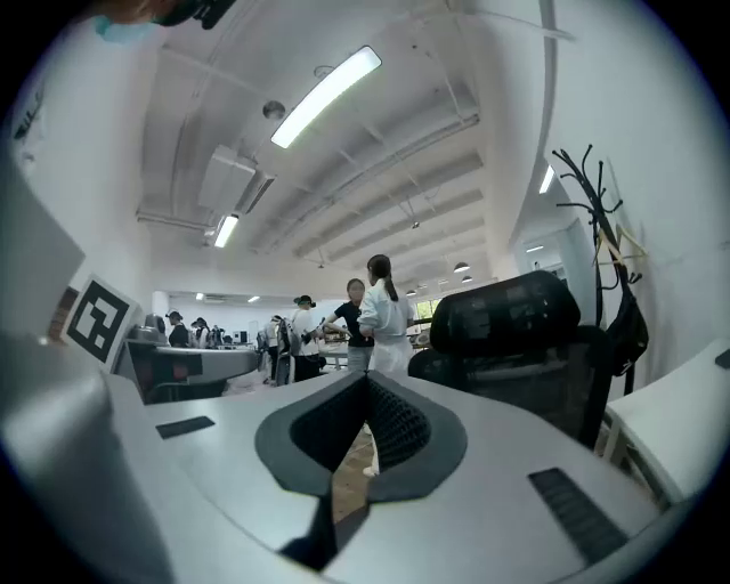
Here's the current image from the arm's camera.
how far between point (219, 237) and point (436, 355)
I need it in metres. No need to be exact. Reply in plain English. It comes to 3.9 metres.
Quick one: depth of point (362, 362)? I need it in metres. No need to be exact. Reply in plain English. About 1.6 metres.
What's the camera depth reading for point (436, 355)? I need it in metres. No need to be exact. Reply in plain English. I'd say 0.5 metres.
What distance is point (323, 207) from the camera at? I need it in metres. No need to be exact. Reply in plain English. Point (323, 207) sits about 3.1 metres away.
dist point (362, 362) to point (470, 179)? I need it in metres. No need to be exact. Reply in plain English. Approximately 3.9 metres.
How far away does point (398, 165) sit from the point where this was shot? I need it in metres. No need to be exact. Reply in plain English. The camera is 2.7 metres from point (398, 165).
